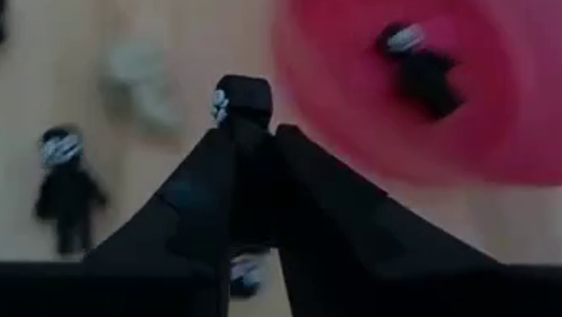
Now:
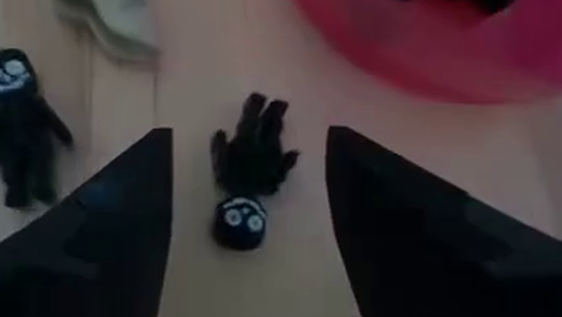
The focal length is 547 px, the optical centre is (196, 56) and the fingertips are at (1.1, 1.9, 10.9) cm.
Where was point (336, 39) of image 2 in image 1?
[318, 128]
